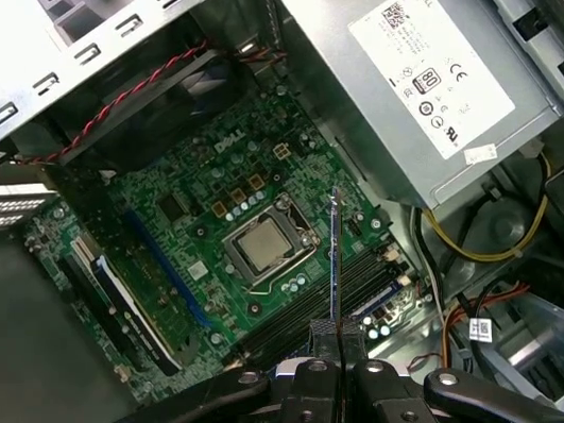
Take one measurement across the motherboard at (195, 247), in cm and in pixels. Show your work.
Actual span ≈ 24.4 cm
Endpoints: (76, 310), (346, 169)
Span in pixels = √((346 − 76)² + (310 − 169)²) = 305 px
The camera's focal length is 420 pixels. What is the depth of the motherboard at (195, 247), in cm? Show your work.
Distance from the camera = focal length × actual span / span in pixels = 420 × 24.4 / 305 = 33.6 cm
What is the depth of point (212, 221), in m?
0.338
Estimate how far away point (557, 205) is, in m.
0.200
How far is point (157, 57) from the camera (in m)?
0.199
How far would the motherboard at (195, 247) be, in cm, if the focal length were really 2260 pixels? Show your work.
Distance from the camera = focal length × actual span / span in pixels = 2260 × 24.4 / 305 = 180.8 cm
